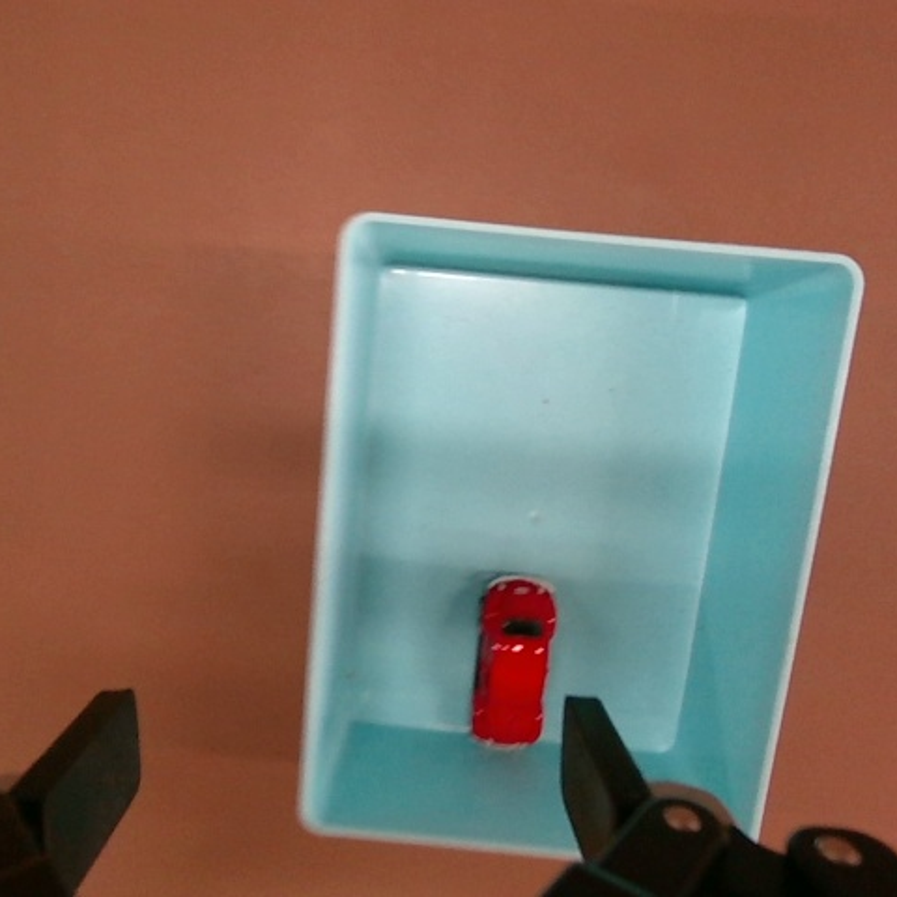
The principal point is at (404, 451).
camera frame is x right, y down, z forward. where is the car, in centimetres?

(6.8, 9.9, 43.2)

